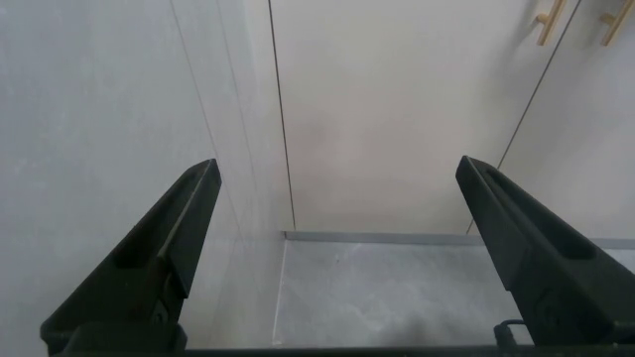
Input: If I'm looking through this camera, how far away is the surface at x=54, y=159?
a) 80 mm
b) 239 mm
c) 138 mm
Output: c
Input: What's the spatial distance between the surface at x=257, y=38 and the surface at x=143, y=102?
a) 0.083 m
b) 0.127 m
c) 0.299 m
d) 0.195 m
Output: c
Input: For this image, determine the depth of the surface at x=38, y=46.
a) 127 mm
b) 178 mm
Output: a
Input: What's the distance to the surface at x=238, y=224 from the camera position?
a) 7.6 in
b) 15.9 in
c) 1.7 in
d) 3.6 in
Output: b
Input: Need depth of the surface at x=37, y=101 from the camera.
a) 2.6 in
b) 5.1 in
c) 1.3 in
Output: b
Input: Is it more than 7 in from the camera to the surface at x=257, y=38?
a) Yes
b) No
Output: a
